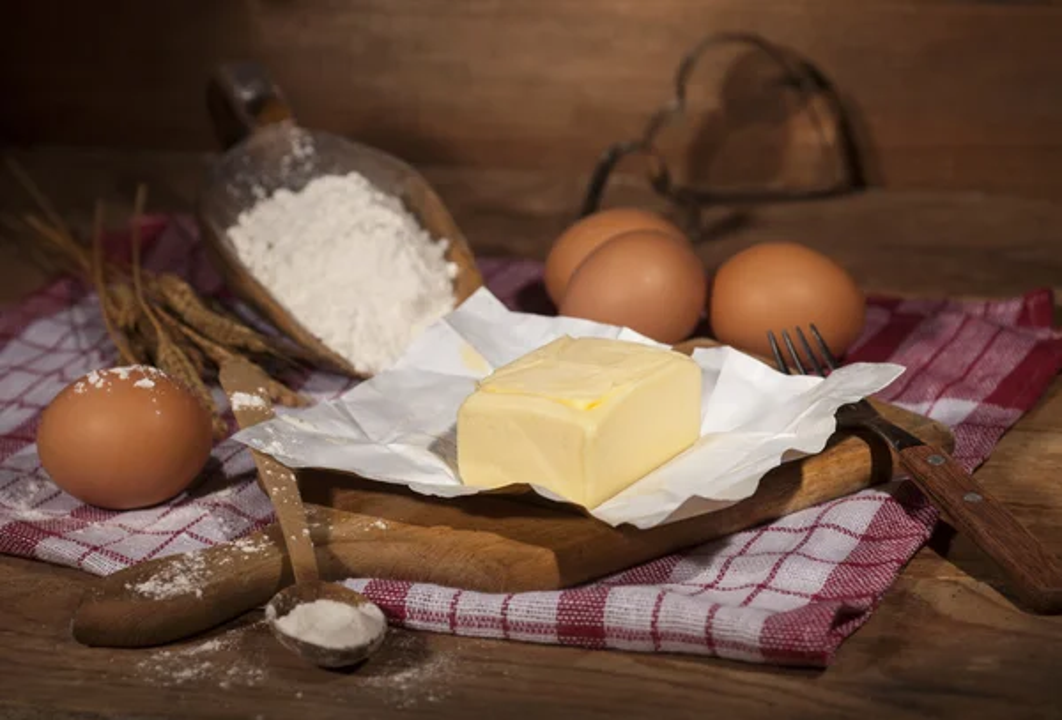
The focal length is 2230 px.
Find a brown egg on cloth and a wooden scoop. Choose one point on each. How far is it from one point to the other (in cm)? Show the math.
Brown egg on cloth: pixel (124, 437), depth ≈ 74.0 cm
Wooden scoop: pixel (292, 168), depth ≈ 97.5 cm
Offset across the image ≈ 11.4 cm
Depth offset = 97.5 − 74.0 = 23.5 cm
Distance = √(offset across the image² + depth offset²) = √(11.4² + 23.5²) = 26.1 cm
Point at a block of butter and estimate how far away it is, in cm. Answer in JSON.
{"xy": [579, 418], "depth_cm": 69.7}
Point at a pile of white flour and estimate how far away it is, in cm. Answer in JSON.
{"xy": [347, 266], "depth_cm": 89.2}
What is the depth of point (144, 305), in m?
0.869
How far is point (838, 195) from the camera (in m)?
1.078
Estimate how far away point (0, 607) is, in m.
0.707
